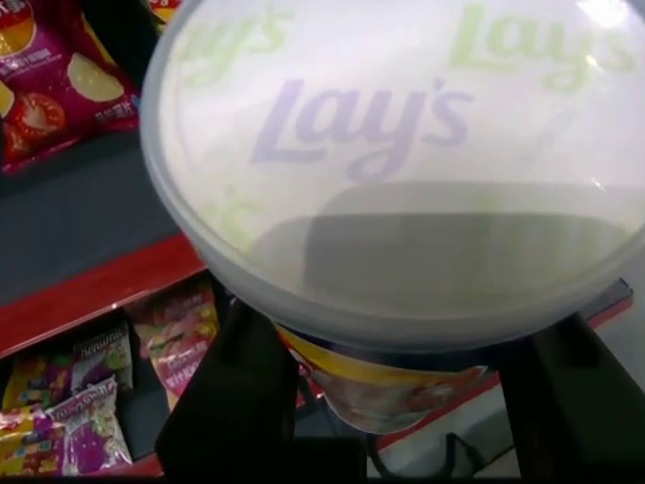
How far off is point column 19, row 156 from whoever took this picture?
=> 485 mm or so.
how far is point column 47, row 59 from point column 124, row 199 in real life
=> It comes to 161 mm.
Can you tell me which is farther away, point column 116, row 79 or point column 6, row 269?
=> Farther: point column 116, row 79
